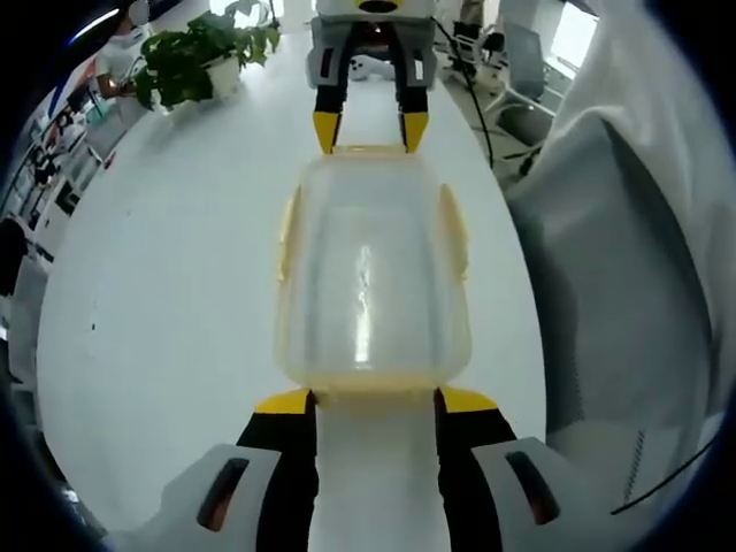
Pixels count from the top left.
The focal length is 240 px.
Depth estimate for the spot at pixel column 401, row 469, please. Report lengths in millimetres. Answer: 149 mm
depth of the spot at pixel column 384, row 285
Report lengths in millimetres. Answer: 204 mm
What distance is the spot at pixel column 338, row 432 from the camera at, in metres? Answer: 0.161 m
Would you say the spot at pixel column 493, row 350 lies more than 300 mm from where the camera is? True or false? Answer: False
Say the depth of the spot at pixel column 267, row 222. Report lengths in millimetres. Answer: 238 mm
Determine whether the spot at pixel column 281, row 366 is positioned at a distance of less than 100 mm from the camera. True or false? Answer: False
